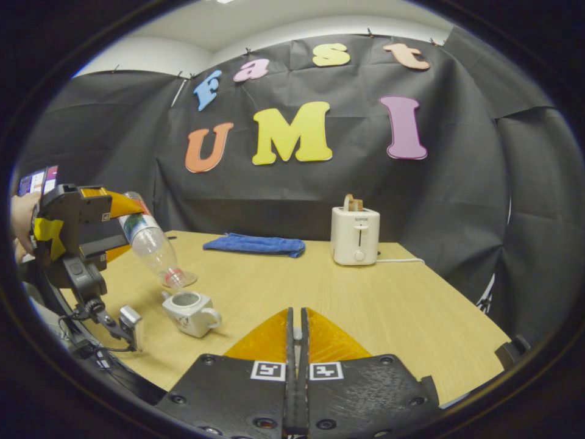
Q: Is it the case that the open teapot at (190, 312) is closer to the camera than the bench at (372, 305)? (yes/no)
A: Yes.
Q: distance from camera to the point at (417, 233)? Answer in a sentence.
A: The point at (417, 233) has a depth from the camera of 60.8cm.
Q: Does the gap between the lens and the point at (236, 211) exceed 210cm? (yes/no)
A: No.
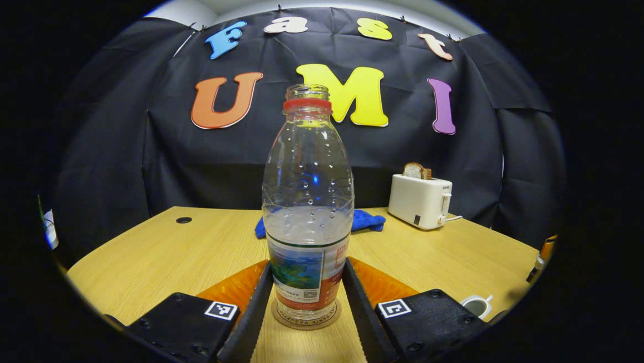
Q: Is it the case that the point at (289, 226) is closer to the camera than the round coaster at (306, 324)? (yes/no)
A: Yes.
Q: distance from camera to the point at (424, 141)? Answer in a sentence.
A: The point at (424, 141) has a depth from the camera of 60.8cm.
Q: Does the gap between the lens and the point at (217, 240) exceed 20cm? (yes/no)
A: Yes.
